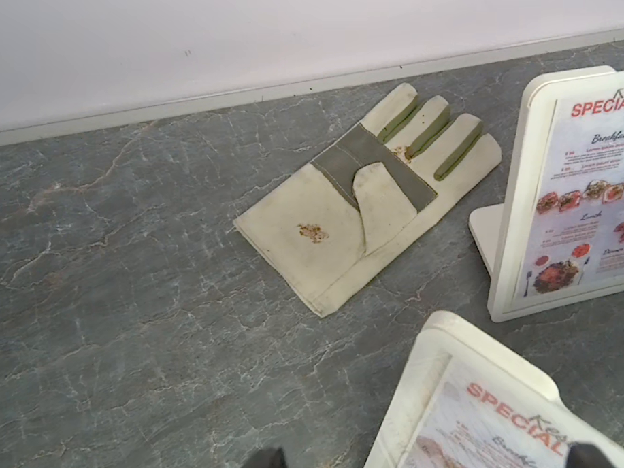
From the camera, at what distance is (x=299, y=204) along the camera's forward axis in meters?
0.47

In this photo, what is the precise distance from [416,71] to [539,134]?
1.013 feet

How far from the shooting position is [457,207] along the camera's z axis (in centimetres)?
44.8

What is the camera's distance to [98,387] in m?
0.42

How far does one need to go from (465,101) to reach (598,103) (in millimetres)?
275

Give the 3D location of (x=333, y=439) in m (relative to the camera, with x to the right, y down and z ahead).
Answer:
(0.021, 0.150, 0.371)

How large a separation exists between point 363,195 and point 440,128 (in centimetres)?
11.9

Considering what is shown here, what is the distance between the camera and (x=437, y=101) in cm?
49.5

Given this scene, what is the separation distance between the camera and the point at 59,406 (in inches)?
16.31

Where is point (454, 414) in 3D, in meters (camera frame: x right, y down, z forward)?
(0.068, 0.080, 0.211)

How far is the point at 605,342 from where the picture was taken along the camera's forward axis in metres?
0.37

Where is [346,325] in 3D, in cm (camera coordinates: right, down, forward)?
(3.4, 7.5, 40.9)

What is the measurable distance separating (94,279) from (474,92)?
42.8 cm

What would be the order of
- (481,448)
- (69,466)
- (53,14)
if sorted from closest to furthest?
(481,448) < (69,466) < (53,14)

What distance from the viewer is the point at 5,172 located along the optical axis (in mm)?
527

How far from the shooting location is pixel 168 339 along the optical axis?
1.401ft

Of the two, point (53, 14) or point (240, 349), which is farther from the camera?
point (53, 14)

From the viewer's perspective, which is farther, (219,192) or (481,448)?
(219,192)

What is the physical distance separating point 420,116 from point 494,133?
3.40 inches

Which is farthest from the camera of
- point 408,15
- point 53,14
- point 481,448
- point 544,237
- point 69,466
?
point 408,15

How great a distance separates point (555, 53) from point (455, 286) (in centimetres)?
34.1

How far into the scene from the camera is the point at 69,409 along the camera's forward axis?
1.353 feet

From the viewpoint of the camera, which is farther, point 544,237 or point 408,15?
point 408,15
